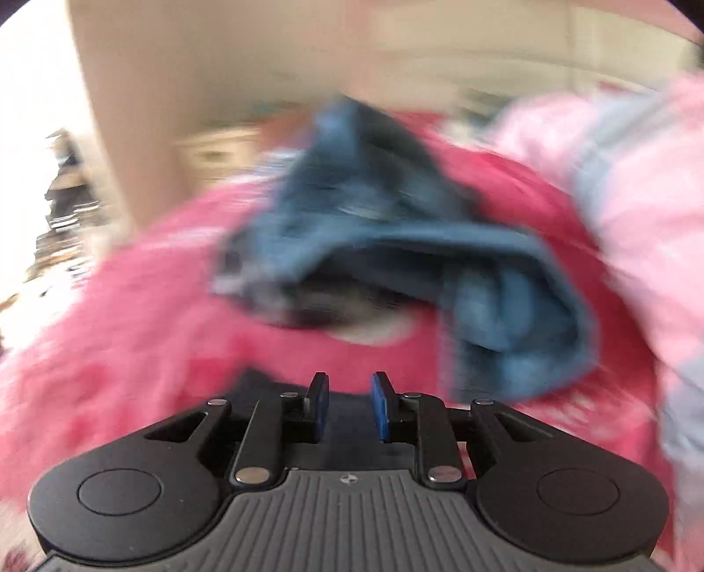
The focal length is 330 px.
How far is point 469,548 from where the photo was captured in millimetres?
36

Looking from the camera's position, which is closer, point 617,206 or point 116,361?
point 617,206

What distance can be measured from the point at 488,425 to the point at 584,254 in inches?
14.04

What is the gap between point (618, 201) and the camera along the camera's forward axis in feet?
0.698

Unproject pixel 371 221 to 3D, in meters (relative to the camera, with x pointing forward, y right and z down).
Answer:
(0.288, 0.018, -0.074)

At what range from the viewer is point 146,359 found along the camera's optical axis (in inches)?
12.29

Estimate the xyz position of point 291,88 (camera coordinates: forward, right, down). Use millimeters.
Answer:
(1176, -259, -926)

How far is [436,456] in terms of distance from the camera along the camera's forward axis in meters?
0.062

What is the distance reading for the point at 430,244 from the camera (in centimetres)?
25.9

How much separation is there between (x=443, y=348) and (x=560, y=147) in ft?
1.031

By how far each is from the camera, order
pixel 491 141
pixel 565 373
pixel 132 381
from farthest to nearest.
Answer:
pixel 491 141
pixel 132 381
pixel 565 373

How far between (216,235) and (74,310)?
0.286 metres

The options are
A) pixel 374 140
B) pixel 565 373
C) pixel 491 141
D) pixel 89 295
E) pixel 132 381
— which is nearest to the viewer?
pixel 565 373

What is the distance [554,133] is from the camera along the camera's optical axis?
13.62 inches

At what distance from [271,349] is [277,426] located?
8.85 inches

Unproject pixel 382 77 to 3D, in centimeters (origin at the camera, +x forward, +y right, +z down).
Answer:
(84.8, 9.8, -70.8)

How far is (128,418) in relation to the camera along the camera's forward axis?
256 millimetres

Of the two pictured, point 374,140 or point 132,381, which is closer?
point 132,381

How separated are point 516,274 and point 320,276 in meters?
0.179

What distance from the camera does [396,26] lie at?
713 mm

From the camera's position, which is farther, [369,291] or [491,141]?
[491,141]

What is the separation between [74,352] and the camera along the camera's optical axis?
333 millimetres

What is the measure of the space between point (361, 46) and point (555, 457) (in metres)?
1.153
